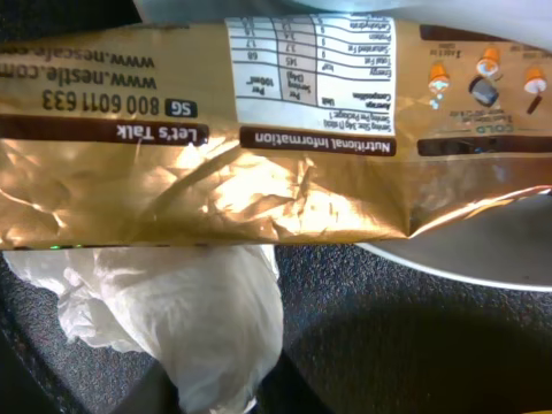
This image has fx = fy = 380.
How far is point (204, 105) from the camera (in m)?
0.063
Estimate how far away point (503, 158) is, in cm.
7.0
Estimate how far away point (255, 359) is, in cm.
7.8
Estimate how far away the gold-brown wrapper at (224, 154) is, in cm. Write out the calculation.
Physical span: about 3.8 cm
Endpoints: (222, 24), (227, 242)
Span in pixels = sqrt((227 - 222)^2 + (242 - 24)^2) = 218 px
Distance = focal length * physical span / span in pixels = 380 * 3.8 / 218 = 6.6 cm
